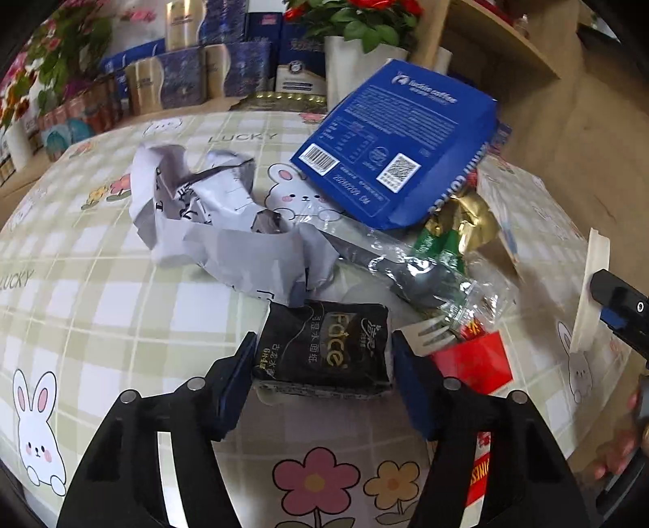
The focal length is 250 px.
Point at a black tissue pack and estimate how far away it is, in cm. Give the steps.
Position in the image: (323, 349)
Edge pixels: (257, 345), (386, 350)
Apparent size = √((386 - 257)² + (350 - 345)²) = 129 px
Physical size ≈ 5.9 cm
Distance = focal length · physical size / apparent size = 250 · 5.9 / 129 = 11.4 cm
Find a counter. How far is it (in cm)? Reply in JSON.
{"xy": [122, 325], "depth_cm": 11.7}
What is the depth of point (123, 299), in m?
0.13
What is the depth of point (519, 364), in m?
0.14
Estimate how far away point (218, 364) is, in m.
0.09
